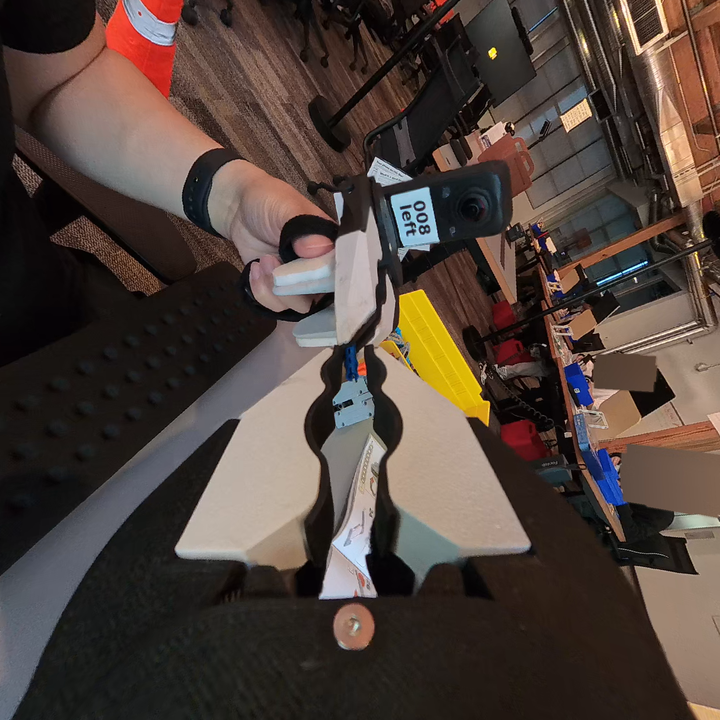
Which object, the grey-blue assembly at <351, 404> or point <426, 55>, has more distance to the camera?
point <426, 55>
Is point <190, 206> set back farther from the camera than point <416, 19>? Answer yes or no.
no
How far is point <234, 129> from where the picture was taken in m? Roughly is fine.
1.8
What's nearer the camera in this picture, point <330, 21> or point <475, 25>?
point <330, 21>
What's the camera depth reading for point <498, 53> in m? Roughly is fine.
5.0
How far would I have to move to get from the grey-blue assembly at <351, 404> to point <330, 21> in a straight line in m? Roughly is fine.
4.6
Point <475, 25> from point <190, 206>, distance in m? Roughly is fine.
6.5
